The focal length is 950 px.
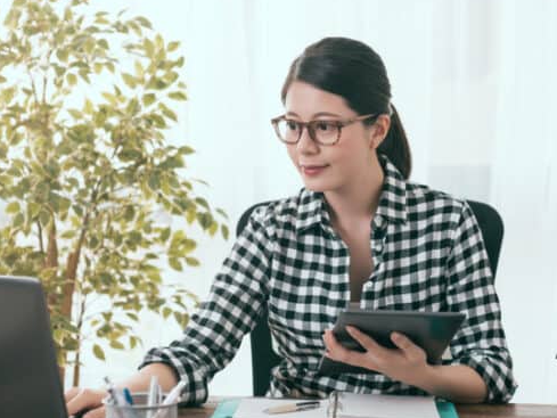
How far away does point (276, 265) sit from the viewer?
6.14 feet

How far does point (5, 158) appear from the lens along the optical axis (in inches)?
91.5

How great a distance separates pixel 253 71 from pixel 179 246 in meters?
0.78

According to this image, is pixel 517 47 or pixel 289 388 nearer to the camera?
pixel 289 388

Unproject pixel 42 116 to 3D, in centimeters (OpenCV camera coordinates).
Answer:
(-60, -24, 241)

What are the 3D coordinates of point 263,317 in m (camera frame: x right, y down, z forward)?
(-0.03, 0.22, 1.93)

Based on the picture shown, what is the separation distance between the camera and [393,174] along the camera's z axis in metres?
1.94

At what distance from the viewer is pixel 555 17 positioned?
9.28 ft

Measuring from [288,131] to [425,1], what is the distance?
123cm

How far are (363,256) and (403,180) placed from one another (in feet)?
0.64

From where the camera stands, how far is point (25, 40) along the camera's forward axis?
2.38 metres

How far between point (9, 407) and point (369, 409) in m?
0.55

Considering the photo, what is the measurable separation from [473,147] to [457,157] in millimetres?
57

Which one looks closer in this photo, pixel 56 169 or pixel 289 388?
pixel 289 388

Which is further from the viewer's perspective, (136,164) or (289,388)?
(136,164)

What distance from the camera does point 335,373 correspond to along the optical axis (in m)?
1.79

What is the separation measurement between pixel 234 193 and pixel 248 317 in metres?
1.21

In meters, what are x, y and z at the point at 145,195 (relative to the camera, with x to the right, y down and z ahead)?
(-0.34, -0.03, 2.39)

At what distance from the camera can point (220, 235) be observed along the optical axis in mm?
3021

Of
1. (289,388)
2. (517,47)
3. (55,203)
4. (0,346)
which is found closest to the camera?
(0,346)

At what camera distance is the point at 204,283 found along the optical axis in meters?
3.04

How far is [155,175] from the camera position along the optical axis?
2360mm

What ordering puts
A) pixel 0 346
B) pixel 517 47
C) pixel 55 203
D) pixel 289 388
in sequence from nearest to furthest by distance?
pixel 0 346, pixel 289 388, pixel 55 203, pixel 517 47
